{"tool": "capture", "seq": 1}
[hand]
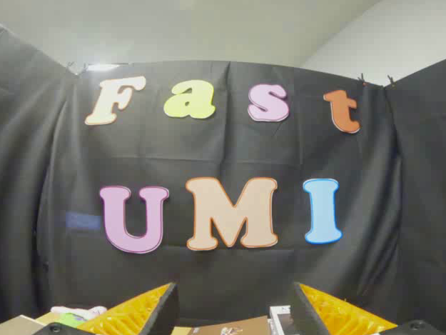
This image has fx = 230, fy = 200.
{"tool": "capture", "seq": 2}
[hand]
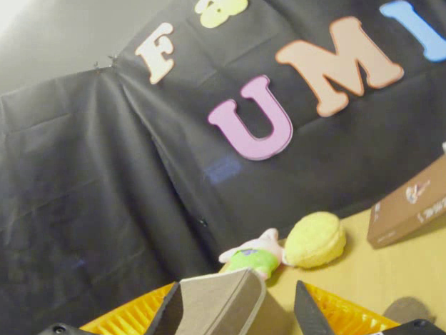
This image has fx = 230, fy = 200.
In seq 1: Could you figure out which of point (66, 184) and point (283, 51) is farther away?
point (283, 51)
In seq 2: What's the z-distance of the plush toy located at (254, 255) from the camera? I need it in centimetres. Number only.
57.1
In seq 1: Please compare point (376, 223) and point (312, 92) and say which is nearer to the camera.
point (376, 223)
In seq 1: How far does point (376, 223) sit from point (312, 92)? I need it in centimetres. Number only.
80.5
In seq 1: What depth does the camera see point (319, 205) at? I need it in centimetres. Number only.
90.1
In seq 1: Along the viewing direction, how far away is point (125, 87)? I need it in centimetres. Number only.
114.0
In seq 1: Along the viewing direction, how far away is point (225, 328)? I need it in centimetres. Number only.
54.4
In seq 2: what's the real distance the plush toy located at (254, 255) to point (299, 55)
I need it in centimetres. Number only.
76.2
